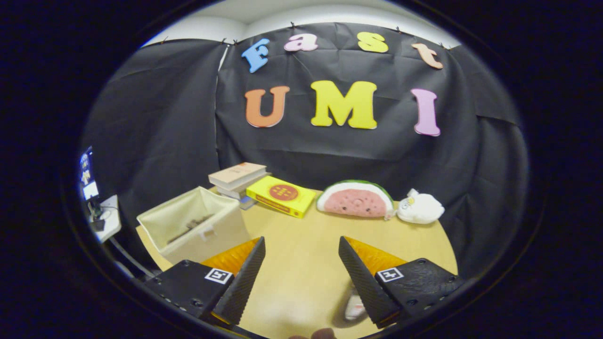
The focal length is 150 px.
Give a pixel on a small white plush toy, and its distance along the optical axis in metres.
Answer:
(419, 207), 0.421 metres

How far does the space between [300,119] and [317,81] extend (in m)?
0.28

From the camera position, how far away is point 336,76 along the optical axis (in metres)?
0.67

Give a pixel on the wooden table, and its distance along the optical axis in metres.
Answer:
(301, 263), 0.313 metres

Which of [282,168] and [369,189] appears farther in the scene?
[282,168]

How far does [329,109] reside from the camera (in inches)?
29.72

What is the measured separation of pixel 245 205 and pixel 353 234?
43.7 centimetres

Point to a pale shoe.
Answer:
(354, 308)

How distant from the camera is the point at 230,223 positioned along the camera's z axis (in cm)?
30.7

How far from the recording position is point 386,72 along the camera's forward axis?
564 mm

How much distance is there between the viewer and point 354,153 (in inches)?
30.42

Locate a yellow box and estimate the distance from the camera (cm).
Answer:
(281,196), 59.1 cm

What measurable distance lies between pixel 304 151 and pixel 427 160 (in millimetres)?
729

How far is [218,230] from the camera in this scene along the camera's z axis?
27.3 centimetres

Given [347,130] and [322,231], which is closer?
[322,231]

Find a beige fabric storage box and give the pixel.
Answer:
(195, 228)

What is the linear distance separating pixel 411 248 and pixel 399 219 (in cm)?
19.0

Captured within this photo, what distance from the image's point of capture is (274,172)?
37.65 inches

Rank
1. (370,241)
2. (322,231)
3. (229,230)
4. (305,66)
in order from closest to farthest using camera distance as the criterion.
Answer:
1. (229,230)
2. (370,241)
3. (322,231)
4. (305,66)

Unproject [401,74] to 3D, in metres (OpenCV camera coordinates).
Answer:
(0.535, -0.623, 0.533)

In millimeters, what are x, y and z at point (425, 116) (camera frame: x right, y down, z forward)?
(640, -340, 566)

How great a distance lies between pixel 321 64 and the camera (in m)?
0.66

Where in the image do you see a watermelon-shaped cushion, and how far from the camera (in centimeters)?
(354, 198), 51.9 centimeters
